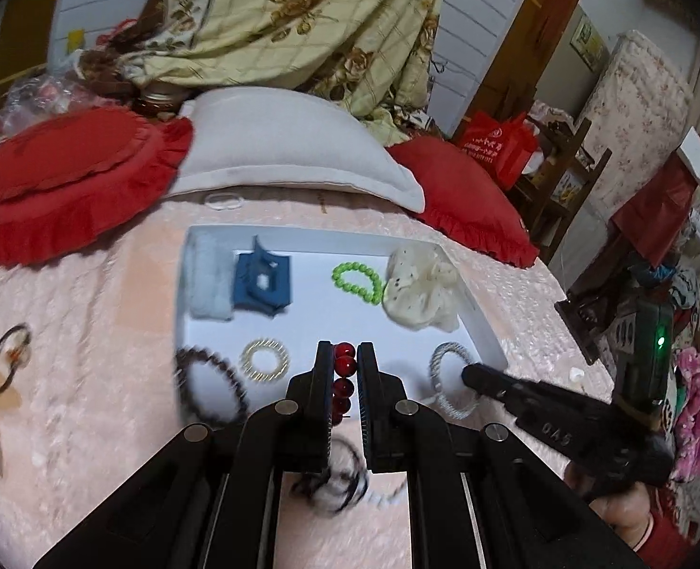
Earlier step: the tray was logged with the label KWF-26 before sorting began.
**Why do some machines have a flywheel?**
A flywheel stores rotational energy and helps keep the machine's speed steady.

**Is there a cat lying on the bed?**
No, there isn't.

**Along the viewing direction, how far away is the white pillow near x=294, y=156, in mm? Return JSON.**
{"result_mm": 362}

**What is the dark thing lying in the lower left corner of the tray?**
It is a dark beaded bracelet.

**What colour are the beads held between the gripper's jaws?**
Dark red

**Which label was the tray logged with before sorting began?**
The tray was logged with the label KWF-26.

